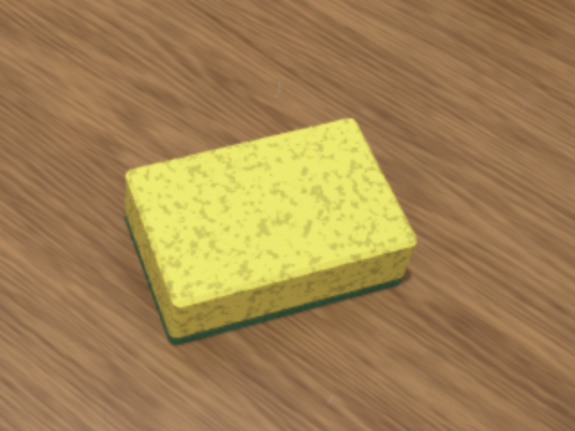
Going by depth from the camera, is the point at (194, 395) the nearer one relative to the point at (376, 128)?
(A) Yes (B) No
(A) Yes
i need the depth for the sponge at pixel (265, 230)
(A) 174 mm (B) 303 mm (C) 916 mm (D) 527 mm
(D) 527 mm
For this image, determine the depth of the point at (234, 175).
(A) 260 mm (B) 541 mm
(B) 541 mm
